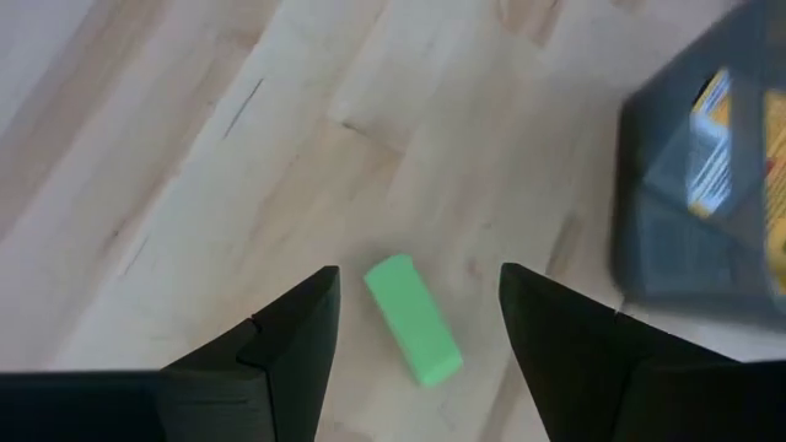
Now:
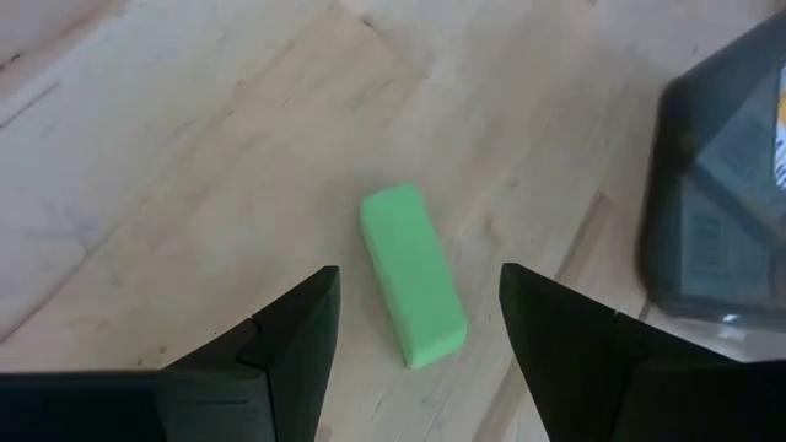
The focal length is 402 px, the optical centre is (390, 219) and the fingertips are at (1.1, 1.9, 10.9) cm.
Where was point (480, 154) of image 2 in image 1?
[457, 208]
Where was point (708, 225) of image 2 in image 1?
[667, 229]
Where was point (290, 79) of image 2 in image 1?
[299, 187]
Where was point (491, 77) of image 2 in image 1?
[459, 138]
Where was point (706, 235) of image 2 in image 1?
[667, 238]
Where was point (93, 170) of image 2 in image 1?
[183, 287]
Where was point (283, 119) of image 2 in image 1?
[299, 220]
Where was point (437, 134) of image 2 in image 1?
[419, 200]
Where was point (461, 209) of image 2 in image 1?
[446, 258]
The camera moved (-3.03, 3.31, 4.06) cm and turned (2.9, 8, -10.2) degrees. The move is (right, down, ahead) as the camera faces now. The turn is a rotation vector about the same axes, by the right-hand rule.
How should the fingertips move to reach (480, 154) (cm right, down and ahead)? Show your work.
In image 1: (457, 208)
Lens distortion: small
Corrected for the turn = (457, 208) rotated by (-2.9, -8, 10.2) degrees = (400, 235)
Parallax in y = 235 − 154 = 81 px
Pixels from centre = 235 − 219 = 16 px
Depth = (focal length × move down − pixels from centre × move ahead) / parallax = (402 × 3.31 − 16 × 4.06) / 81 = (1330.62 − 64.96) / 81 = 1265.66 / 81 = 15.6 cm
Right of the camera = (x − centre x) × depth / focal length = (480 − 390) × 15.6 / 402 = 3.5 cm
Down from the camera = (y − centre y) × depth / focal length = (154 − 219) × 15.6 / 402 = -2.5 cm
From the fingertips = (right, down, depth) − fingertips = (3.5, -2.5, 15.6) − (1.1, 1.9, 10.9) = (2.4, -4.4, 4.7) cm
Is that point where the fingertips would close? no
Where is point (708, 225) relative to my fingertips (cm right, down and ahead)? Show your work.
In image 1: (667, 229)
Lens distortion: small
Corrected for the turn = (667, 229) rotated by (-2.9, -8, 10.2) degrees = (585, 288)
Parallax in x = 585 − 708 = -123 px
Pixels from centre = 585 − 390 = 195 px
Depth = (focal length × move right − pixels from centre × move ahead) / parallax = (402 × (-3.03) − 195 × 4.06) / (-123) = (-1218.06 − 791.7) / (-123) = -2009.76 / (-123) = 16.3 cm
Right of the camera = (x − centre x) × depth / focal length = (708 − 390) × 16.3 / 402 = 12.9 cm
Down from the camera = (y − centre y) × depth / focal length = (225 − 219) × 16.3 / 402 = 0.2 cm
From the fingertips = (right, down, depth) − fingertips = (12.9, 0.2, 16.3) − (1.1, 1.9, 10.9) = (11.8, -1.7, 5.4) cm
Is that point where the fingertips would close? no
